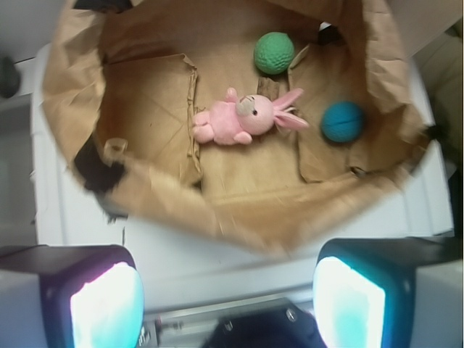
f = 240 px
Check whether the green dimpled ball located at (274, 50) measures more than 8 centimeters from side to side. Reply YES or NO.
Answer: NO
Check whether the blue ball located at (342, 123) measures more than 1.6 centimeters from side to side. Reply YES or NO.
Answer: YES
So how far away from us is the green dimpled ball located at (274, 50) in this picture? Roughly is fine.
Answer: 22 centimeters
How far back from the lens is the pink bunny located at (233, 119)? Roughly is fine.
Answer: 22 centimeters
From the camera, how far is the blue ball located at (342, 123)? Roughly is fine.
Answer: 22 centimeters
